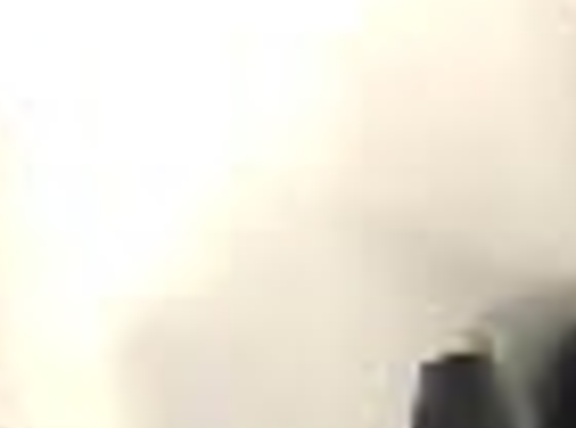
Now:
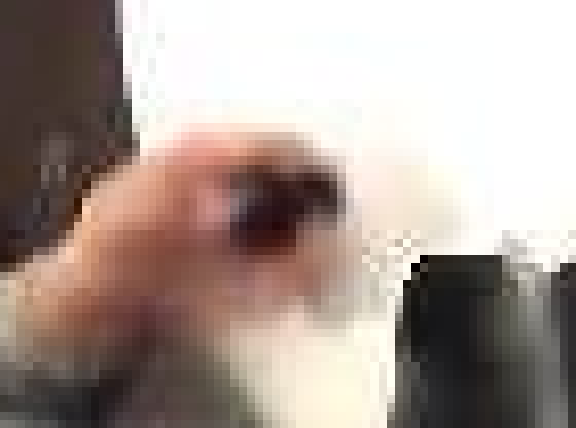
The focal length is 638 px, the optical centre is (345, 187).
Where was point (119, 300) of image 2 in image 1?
out of view
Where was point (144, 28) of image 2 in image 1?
out of view
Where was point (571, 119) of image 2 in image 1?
[25, 24]
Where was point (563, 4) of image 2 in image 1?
out of view
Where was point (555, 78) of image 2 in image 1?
out of view
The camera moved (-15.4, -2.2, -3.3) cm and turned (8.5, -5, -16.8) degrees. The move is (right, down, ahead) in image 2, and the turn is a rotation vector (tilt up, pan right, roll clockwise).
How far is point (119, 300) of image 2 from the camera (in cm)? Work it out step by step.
Match in image 1: out of view, so can't triangulate
Estimated depth ≈ 31.5 cm
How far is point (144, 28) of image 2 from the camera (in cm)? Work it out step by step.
Match in image 1: out of view, so can't triangulate
Estimated depth ≈ 42.8 cm
